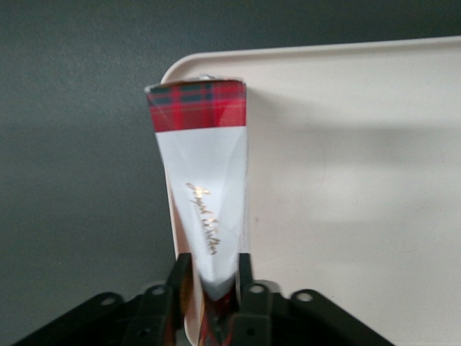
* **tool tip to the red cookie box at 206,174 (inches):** 2.5
